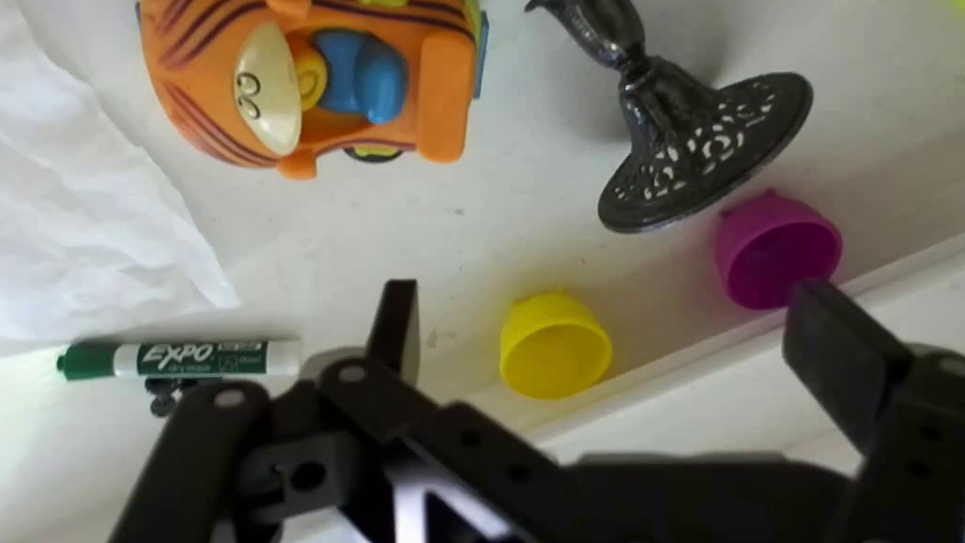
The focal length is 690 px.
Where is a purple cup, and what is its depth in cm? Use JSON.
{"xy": [777, 250], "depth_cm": 35.9}
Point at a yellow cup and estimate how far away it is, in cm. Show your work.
Position in the image: (557, 345)
Endpoints: (498, 345), (611, 345)
Size in pixels = 611 - 498 = 113 px
Physical size ~ 5.9 cm
Distance = focal length * physical size / size in pixels = 690 * 5.9 / 113 = 36.0 cm
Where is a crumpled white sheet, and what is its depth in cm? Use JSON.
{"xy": [12, 152], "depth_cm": 29.1}
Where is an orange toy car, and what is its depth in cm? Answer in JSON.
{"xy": [324, 59], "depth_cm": 23.9}
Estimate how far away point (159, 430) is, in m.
0.416
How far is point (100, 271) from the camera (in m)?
0.335
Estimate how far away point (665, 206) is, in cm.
25.7
